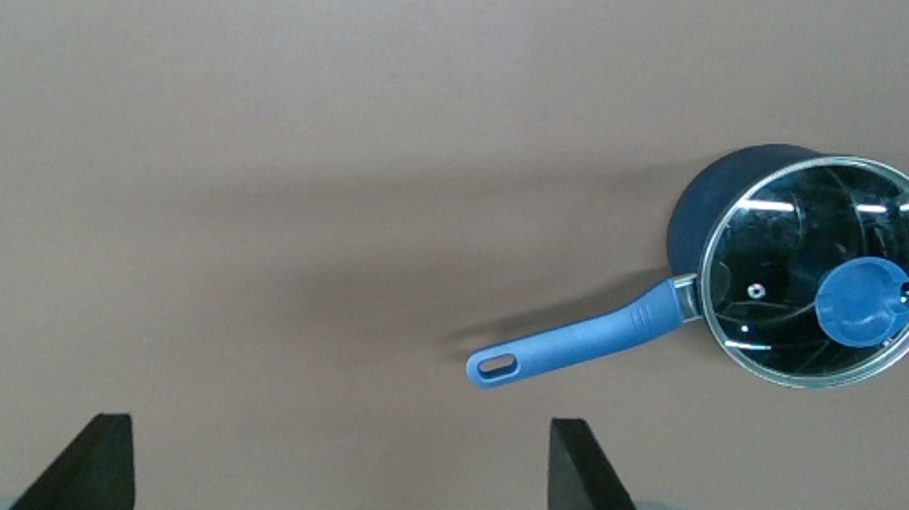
### For a person facing the camera, which one is on their left, the lid or the pot handle?
The lid

### Suppose a detector swapped the horizontal pixel positions of the lid and the pot handle, with x growing rightward. Would the x-value it gives the pot handle be too small or too large?
Too large

